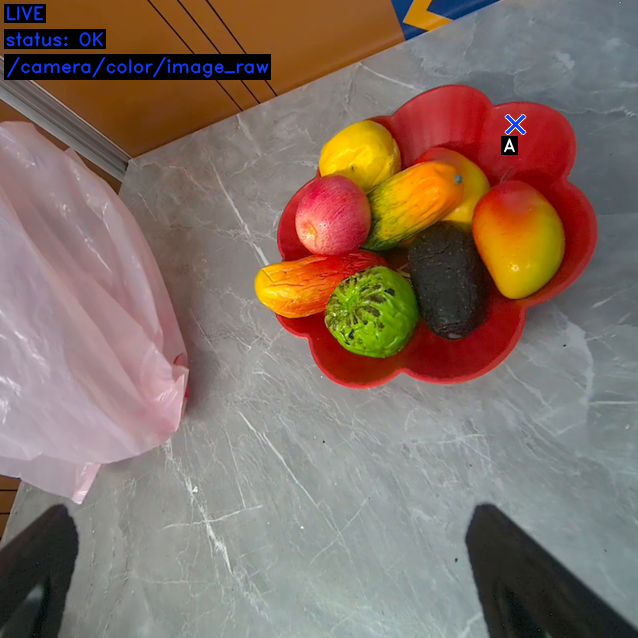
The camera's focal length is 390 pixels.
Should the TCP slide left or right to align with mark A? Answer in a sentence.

Pretty sure it's right.

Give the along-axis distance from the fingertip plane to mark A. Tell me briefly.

26.2 cm in the pointing direction.

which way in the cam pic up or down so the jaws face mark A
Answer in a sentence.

Camera frame says up.

